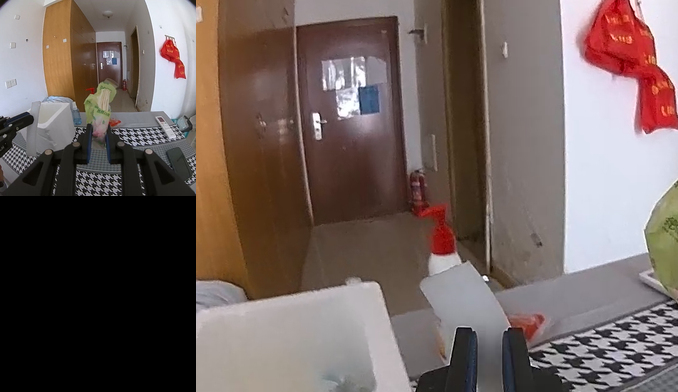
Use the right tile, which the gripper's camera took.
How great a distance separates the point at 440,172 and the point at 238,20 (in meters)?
2.20

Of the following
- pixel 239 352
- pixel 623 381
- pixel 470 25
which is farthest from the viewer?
pixel 470 25

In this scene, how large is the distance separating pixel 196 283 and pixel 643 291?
1.43 metres

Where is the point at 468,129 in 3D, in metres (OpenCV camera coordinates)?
(0.230, -0.503, 2.871)

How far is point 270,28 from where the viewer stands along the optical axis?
2.18m

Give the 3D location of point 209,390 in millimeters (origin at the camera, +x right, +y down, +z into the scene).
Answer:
(-182, 141, 232)

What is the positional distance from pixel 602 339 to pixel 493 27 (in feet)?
6.07

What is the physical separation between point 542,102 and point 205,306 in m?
1.52

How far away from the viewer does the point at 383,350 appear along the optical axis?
22.9 centimetres

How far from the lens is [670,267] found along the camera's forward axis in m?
0.16

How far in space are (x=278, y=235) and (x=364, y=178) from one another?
188.3 cm

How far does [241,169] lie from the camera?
4.764ft

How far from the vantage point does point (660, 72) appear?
1.38 meters

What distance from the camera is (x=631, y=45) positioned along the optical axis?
4.142 ft

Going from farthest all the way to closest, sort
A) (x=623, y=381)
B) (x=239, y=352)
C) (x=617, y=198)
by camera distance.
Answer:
(x=617, y=198)
(x=623, y=381)
(x=239, y=352)

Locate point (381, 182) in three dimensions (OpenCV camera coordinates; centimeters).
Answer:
(-57.0, -14.2, 394.2)

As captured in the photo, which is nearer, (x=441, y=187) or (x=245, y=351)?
(x=245, y=351)

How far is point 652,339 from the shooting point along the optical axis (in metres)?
0.43

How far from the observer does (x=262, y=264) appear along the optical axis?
156.5cm

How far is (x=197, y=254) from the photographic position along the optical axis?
1266mm

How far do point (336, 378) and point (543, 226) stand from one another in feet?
4.89

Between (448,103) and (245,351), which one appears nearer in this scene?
(245,351)

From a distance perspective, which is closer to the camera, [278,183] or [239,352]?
[239,352]
